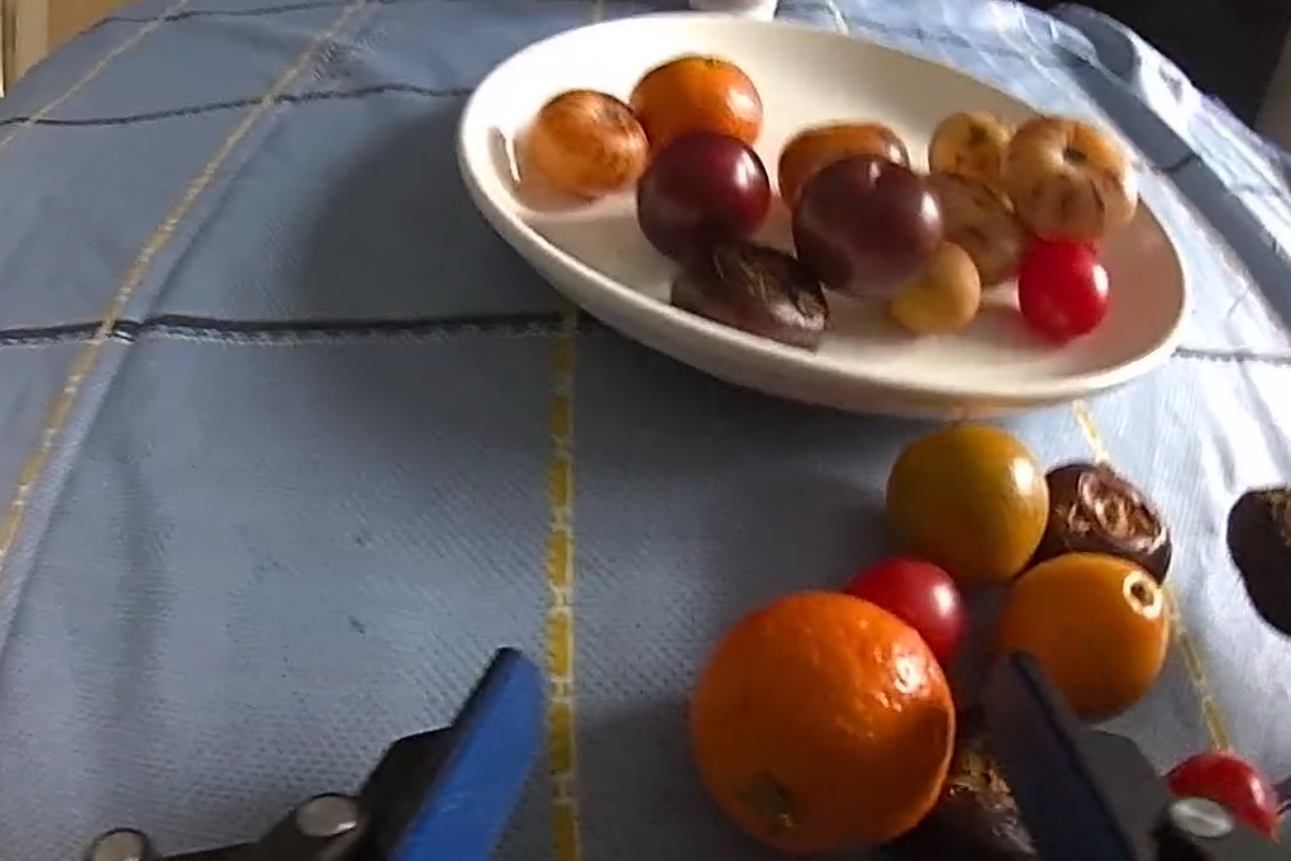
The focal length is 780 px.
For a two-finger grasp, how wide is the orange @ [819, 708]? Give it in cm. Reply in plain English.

From the image, the width of the orange @ [819, 708] is estimated at 4.3 cm.

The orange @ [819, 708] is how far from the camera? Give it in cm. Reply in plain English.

The orange @ [819, 708] sits 11.4 cm from the camera.

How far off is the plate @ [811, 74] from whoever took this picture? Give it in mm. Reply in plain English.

The plate @ [811, 74] appears at a camera distance of 332 mm.

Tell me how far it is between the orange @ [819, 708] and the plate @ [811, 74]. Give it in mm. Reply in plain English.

The real-world distance between the orange @ [819, 708] and the plate @ [811, 74] is approximately 310 mm.

